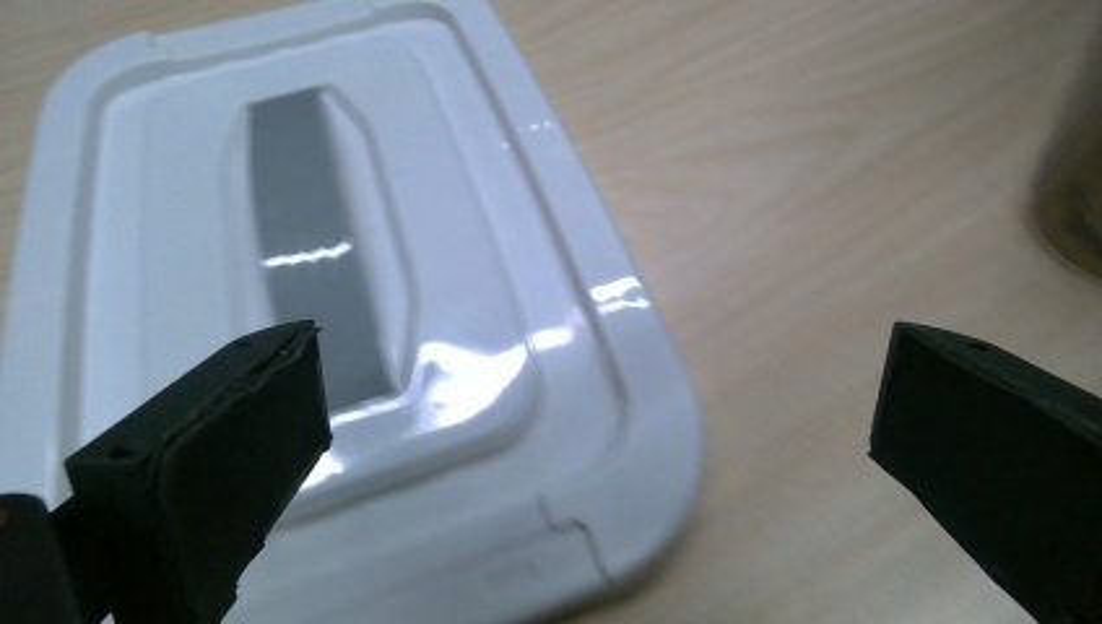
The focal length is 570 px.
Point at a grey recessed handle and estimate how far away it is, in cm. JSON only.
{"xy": [336, 300], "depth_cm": 16.9}
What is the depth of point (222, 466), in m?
0.063
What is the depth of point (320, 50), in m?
0.220
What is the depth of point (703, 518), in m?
0.140
